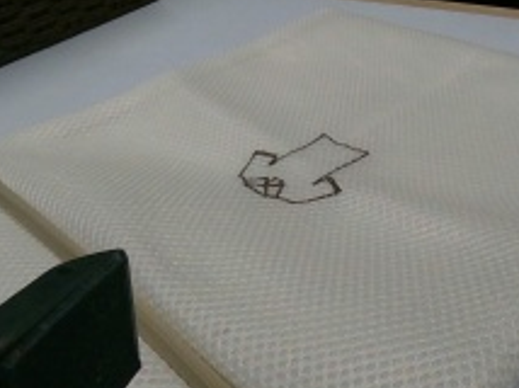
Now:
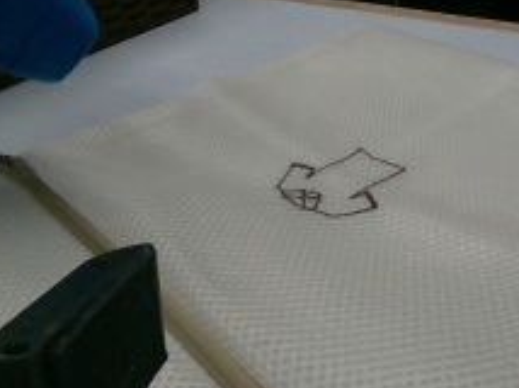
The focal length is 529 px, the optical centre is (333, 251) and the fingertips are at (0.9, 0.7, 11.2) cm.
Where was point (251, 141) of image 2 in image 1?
[212, 131]
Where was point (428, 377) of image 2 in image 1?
[388, 358]
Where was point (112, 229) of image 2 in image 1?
[69, 224]
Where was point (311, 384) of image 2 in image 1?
[272, 371]
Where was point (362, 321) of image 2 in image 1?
[323, 306]
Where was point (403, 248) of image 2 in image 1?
[366, 232]
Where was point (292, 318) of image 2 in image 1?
[253, 306]
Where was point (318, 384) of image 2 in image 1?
[279, 370]
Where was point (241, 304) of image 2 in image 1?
[201, 294]
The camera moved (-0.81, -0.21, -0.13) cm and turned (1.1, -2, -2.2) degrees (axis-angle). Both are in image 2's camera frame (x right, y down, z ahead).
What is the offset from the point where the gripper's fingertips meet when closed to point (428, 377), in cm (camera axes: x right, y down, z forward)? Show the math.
In image 1: (388, 358)
Lens distortion: small
Without the rotation = (388, 358) rotated by (-1.1, 2, 2.2) degrees = (403, 371)
Disparity in x = 403 - 428 = -25 px
Pixels from centre = 403 - 333 = 70 px
Depth = (focal length * move right - pixels from centre * move ahead) / disparity = (529 * (-0.81) - 70 * (-0.13)) / (-25) = (-428.49 - (-9.1)) / (-25) = -419.39 / (-25) = 16.8 cm
Right of the camera = (x - centre x) * depth / focal length = (428 - 333) * 16.8 / 529 = 3.0 cm
Down from the camera = (y - centre y) * depth / focal length = (377 - 251) * 16.8 / 529 = 4.0 cm
Offset = (right, down, depth) - fingertips = (3.0, 4.0, 16.8) - (0.9, 0.7, 11.2) = (2.1, 3.3, 5.6) cm
Between the fingers? no
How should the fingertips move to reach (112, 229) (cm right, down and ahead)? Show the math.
In image 1: (69, 224)
Lens distortion: small
Without the rotation = (69, 224) rotated by (-1.1, 2, 2.2) degrees = (93, 225)
Disparity in x = 93 - 112 = -19 px
Pixels from centre = 93 - 333 = -240 px
Depth = (focal length * move right - pixels from centre * move ahead) / disparity = (529 * (-0.81) - (-240) * (-0.13)) / (-19) = (-428.49 - 31.2) / (-19) = -459.69 / (-19) = 24.2 cm
Right of the camera = (x - centre x) * depth / focal length = (112 - 333) * 24.2 / 529 = -10.1 cm
Down from the camera = (y - centre y) * depth / focal length = (229 - 251) * 24.2 / 529 = -1.0 cm
Offset = (right, down, depth) - fingertips = (-10.1, -1.0, 24.2) - (0.9, 0.7, 11.2) = (-11.0, -1.7, 13.0) cm
Between the fingers? no
